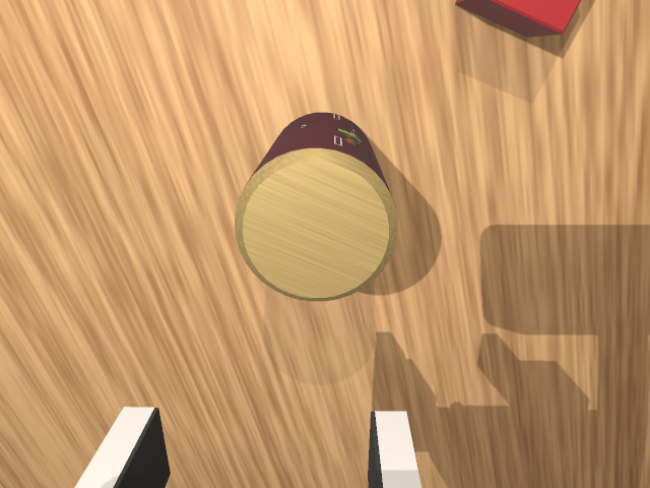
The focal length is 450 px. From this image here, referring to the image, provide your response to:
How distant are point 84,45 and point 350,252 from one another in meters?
0.21

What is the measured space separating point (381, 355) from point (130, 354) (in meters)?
0.20

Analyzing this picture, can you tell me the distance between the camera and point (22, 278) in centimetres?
32.7

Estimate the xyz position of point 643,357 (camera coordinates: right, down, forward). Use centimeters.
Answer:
(24.3, 8.6, 34.4)

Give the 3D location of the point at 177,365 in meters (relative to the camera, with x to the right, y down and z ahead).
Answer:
(-0.116, 0.095, 0.355)

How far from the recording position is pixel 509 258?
314mm

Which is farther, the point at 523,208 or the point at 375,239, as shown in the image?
the point at 523,208

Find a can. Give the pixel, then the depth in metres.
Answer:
(317, 211), 0.175 metres

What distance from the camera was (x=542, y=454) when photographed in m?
0.39

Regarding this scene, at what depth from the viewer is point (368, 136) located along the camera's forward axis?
0.28 m

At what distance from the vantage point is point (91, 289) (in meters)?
0.33

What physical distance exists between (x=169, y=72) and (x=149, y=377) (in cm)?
23.2

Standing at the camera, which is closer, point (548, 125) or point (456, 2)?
point (456, 2)

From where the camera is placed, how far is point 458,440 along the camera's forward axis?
380 millimetres

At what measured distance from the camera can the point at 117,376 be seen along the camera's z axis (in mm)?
360

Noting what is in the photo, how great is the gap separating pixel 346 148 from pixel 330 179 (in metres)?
0.02

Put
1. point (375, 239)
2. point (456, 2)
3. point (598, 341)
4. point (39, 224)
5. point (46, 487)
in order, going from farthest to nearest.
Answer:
point (46, 487) > point (598, 341) > point (39, 224) > point (456, 2) > point (375, 239)

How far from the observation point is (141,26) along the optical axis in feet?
0.86
